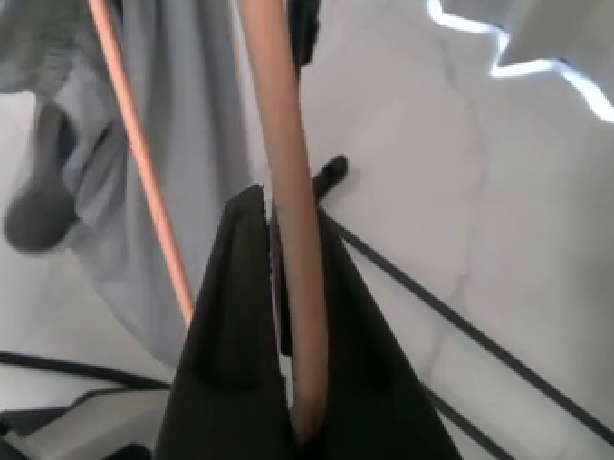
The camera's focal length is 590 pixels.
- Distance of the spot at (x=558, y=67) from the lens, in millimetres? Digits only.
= 1372
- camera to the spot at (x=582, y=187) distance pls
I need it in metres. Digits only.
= 1.262
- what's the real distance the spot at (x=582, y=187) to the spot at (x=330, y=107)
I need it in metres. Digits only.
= 0.536
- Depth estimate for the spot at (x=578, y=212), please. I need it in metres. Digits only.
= 1.235
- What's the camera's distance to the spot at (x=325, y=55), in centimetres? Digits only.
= 136.4
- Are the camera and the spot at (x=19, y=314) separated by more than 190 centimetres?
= No.
